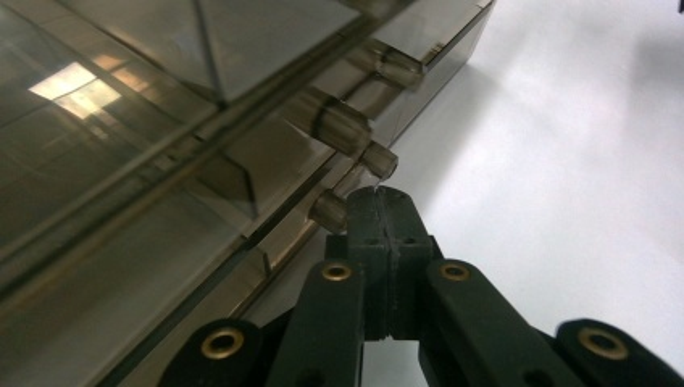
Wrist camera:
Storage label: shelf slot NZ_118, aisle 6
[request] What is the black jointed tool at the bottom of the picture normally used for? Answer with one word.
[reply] Gripping
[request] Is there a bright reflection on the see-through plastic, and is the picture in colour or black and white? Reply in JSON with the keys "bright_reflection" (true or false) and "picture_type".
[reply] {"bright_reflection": true, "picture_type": "colour"}
[request] Please tell me the depth of the small round drawer knob at (329, 212) as seen from the camera. Give it in inches. Roughly is fine.
[reply] 4 inches
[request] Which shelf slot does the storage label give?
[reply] The label gives shelf slot NZ_118.
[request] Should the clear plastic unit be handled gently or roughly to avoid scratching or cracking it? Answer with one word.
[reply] Gently
